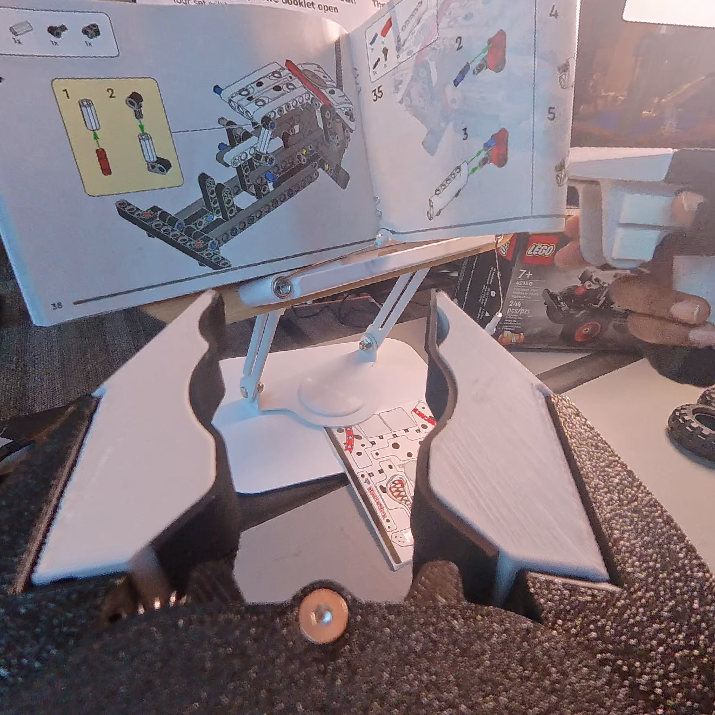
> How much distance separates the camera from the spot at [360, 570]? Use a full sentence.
Along the camera's viewing axis, the spot at [360, 570] is 27.8 centimeters out.
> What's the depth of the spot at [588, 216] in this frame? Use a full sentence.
In this image, the depth of the spot at [588, 216] is roughly 26.4 centimeters.
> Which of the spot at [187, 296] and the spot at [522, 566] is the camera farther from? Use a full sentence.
In this photo, of the spot at [187, 296] and the spot at [522, 566], the more distant one is the spot at [187, 296].
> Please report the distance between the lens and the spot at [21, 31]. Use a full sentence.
The spot at [21, 31] lies at roughly 15.8 centimeters from the camera.
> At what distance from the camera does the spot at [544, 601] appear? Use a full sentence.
The camera sees the spot at [544, 601] at a depth of 6.0 centimeters.
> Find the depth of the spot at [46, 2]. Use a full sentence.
The image puts the spot at [46, 2] at a depth of 16.1 centimeters.
